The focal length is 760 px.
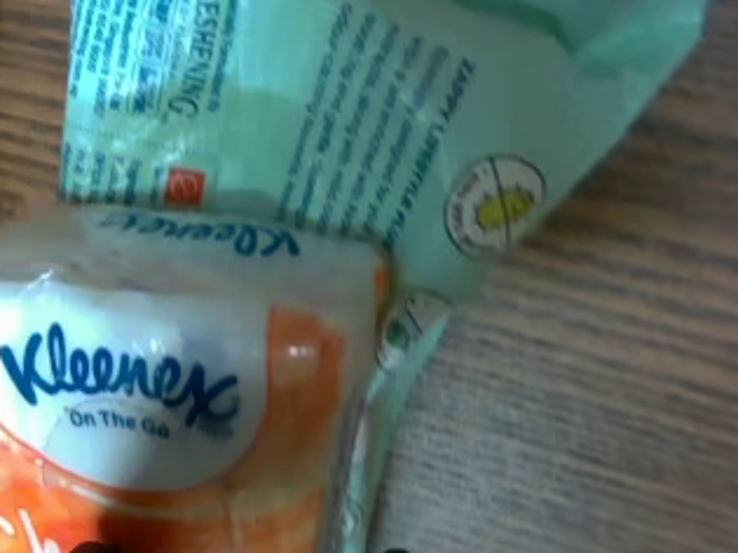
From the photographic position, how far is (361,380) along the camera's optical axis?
0.093 m

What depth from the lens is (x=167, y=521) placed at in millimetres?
90

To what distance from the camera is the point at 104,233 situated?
0.304 ft

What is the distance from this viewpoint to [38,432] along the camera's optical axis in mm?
88

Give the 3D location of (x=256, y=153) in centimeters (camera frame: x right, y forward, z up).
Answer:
(-1.5, 10.0, 1.6)

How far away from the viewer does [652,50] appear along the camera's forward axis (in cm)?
9.5

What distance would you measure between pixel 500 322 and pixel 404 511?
0.144 ft

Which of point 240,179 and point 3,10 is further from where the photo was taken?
point 3,10

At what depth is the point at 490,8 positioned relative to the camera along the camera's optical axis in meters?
0.094

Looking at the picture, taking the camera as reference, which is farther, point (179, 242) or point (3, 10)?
point (3, 10)

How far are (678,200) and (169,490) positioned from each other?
85mm

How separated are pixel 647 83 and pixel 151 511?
0.078 m

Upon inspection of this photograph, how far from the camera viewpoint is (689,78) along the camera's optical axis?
0.379 feet

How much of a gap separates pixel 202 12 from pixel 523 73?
0.131 feet

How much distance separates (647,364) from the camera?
0.131 metres

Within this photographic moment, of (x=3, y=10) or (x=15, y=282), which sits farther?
(x=3, y=10)

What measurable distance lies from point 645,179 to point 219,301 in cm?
7.1

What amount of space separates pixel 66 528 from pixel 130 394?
24 millimetres

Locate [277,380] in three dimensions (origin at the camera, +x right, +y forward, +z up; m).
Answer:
(-0.010, 0.084, -0.012)

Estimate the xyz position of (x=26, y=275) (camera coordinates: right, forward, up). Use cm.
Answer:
(-4.0, 8.4, 0.0)

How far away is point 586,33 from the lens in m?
0.094
